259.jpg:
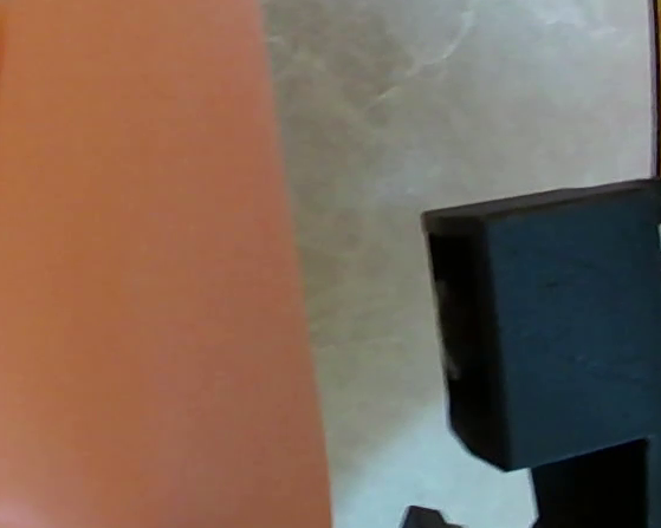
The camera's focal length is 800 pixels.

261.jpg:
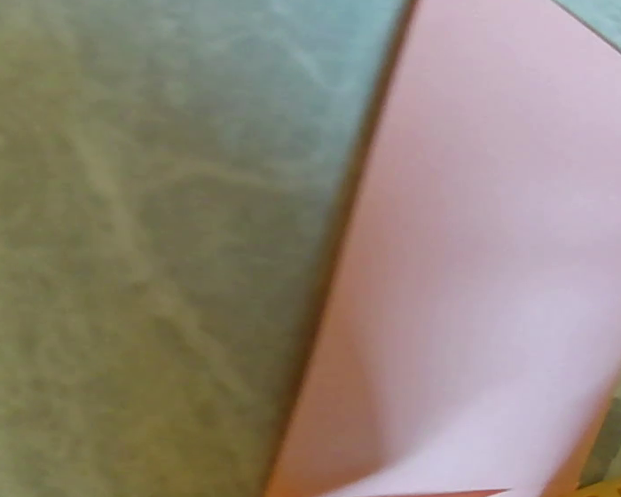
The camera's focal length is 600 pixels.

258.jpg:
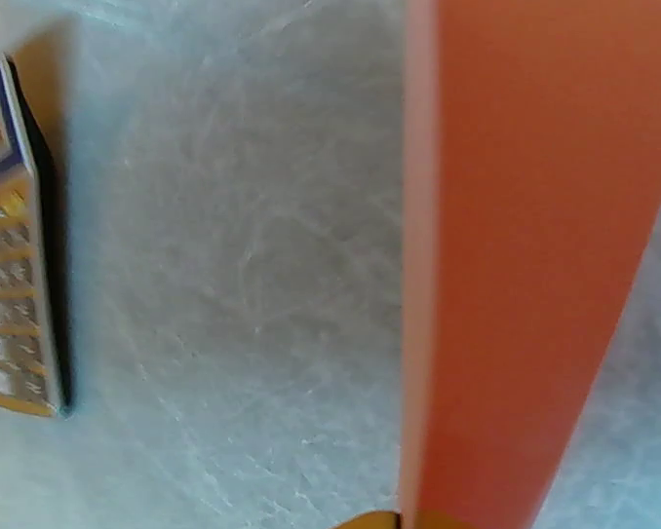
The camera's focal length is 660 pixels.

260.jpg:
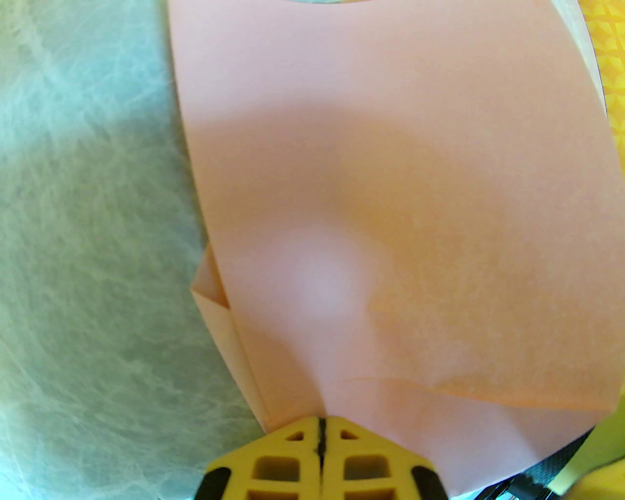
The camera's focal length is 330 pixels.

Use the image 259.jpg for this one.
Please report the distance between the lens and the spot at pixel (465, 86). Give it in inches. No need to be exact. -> From the lens, the spot at pixel (465, 86) is about 11 in away.
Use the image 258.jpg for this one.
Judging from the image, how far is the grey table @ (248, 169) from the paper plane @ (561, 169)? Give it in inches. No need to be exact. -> The distance from the grey table @ (248, 169) to the paper plane @ (561, 169) is 4 in.
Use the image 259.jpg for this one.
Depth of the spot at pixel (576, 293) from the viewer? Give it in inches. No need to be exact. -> The distance from the camera to the spot at pixel (576, 293) comes out to 5 in.
